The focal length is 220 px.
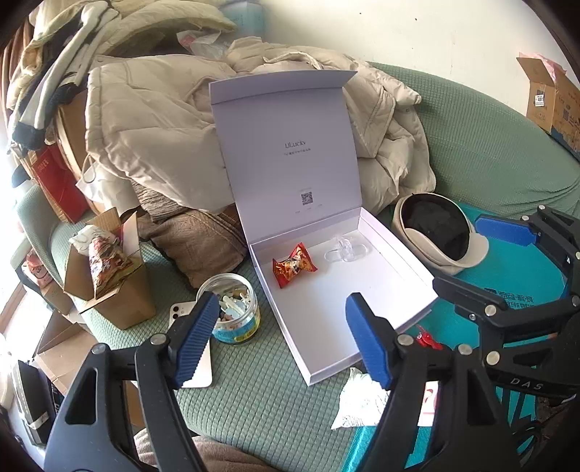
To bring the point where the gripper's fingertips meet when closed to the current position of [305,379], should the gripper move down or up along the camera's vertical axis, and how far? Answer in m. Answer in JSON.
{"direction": "down", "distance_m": 0.153}

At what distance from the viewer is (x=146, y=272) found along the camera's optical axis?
38.4 cm

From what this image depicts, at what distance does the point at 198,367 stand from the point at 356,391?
0.21 metres

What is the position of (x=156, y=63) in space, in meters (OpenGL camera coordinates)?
(-0.217, 0.289, -0.248)

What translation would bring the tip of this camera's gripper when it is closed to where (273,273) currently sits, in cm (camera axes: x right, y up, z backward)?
(-1.7, -3.3, -24.4)

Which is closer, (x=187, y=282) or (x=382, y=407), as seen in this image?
(x=382, y=407)

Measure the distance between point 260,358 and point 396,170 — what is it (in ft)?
1.40

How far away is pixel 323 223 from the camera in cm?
38.8

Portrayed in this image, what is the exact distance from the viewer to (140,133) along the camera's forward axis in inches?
8.02

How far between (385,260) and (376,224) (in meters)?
0.07

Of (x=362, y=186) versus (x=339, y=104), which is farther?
(x=362, y=186)

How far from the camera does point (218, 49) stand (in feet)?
1.35

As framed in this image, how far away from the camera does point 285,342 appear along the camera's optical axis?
29.0cm

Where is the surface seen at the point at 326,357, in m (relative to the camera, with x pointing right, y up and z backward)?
(0.059, -0.167, -0.264)

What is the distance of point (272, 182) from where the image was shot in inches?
13.07

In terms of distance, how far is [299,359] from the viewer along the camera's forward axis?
0.757 ft

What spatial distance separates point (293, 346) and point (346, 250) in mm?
214

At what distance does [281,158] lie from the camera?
325 millimetres

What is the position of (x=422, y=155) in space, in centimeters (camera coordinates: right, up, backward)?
(36.1, 20.2, -47.0)

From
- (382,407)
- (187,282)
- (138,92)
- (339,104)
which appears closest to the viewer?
(382,407)

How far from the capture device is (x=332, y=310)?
1.033 ft

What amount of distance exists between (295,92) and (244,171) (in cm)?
15.2

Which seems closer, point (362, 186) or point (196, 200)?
point (196, 200)

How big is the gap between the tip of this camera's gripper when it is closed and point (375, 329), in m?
0.06

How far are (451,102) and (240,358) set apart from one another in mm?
707

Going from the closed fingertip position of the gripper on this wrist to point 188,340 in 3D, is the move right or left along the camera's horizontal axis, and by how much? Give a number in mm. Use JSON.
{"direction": "left", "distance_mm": 38}

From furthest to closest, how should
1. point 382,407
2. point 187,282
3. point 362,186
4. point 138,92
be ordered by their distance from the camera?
point 362,186
point 187,282
point 138,92
point 382,407
